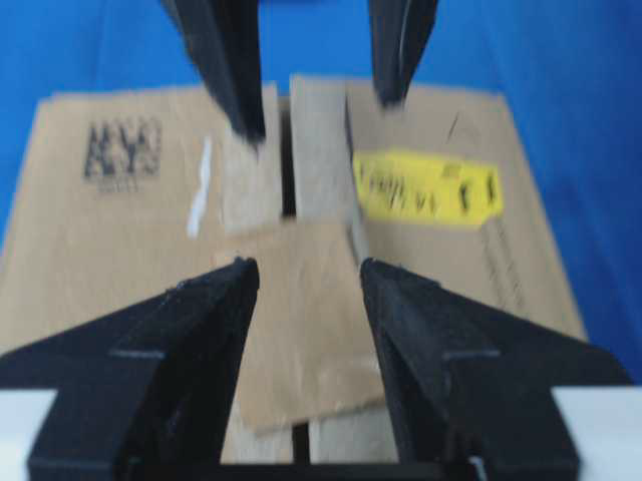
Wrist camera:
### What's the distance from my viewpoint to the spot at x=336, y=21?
about 50.2 centimeters

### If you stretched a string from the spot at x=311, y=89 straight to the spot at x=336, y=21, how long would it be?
about 25.1 centimeters

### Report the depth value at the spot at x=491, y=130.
about 28.7 centimeters

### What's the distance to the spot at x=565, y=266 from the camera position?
about 38.1 centimeters

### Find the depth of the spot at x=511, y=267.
about 24.6 centimeters

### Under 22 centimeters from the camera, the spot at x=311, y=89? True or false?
false

